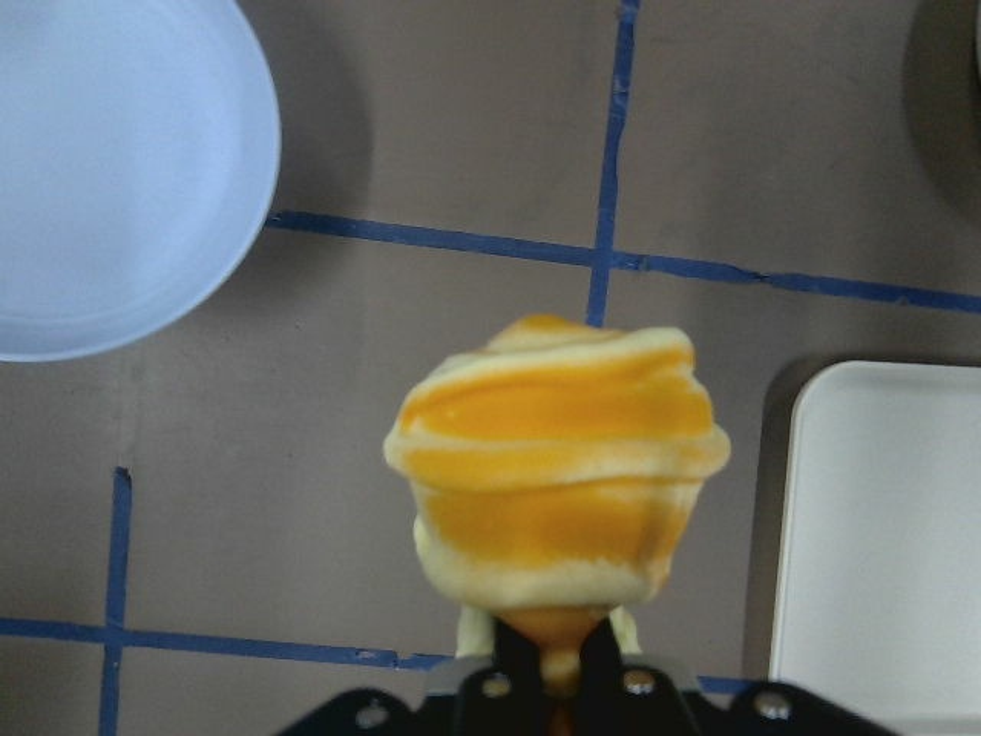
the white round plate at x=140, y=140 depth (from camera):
36.9cm
